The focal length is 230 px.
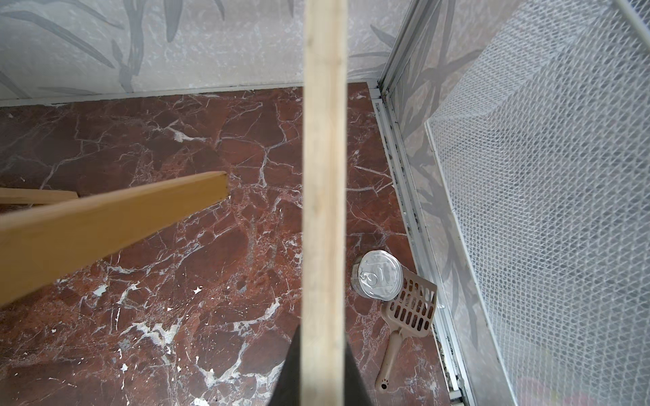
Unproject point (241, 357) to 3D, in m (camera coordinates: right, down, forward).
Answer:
(-0.126, 0.238, 0.379)

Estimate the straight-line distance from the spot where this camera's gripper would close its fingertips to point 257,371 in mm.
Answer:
362

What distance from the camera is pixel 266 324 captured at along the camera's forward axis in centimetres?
39.6

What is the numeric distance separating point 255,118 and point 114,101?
297 millimetres

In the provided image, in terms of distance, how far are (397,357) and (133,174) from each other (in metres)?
0.59

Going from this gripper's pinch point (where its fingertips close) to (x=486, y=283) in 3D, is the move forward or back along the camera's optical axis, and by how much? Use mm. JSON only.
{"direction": "forward", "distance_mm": 152}

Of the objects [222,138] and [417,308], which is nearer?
[417,308]

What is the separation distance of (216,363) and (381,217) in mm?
382

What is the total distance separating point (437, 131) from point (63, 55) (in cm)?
66.6

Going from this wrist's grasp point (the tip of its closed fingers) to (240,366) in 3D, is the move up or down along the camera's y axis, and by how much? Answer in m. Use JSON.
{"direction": "down", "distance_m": 0.198}

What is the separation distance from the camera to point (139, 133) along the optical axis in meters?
0.47

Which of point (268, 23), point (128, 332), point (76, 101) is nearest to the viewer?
point (128, 332)

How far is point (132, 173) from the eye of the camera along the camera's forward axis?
44.6 centimetres

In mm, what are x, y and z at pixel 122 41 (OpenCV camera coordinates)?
(-362, -282, 423)

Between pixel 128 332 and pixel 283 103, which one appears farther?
pixel 283 103

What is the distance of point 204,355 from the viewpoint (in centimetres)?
37.5

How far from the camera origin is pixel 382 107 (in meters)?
0.57

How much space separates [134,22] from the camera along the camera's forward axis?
0.40m

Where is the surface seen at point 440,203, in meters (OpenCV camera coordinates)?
(0.255, -0.002, 0.473)

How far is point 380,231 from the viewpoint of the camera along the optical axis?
0.46m

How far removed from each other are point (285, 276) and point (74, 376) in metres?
0.34

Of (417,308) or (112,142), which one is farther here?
(112,142)

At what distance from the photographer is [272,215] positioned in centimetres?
45.1

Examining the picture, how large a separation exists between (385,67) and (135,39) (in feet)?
1.72

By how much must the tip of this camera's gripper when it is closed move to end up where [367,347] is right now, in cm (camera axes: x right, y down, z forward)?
(8.6, 18.4, 30.6)

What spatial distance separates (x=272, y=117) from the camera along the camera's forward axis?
1.680 ft

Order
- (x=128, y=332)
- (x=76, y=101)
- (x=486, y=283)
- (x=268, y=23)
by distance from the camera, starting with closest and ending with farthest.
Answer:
(x=486, y=283) < (x=128, y=332) < (x=268, y=23) < (x=76, y=101)
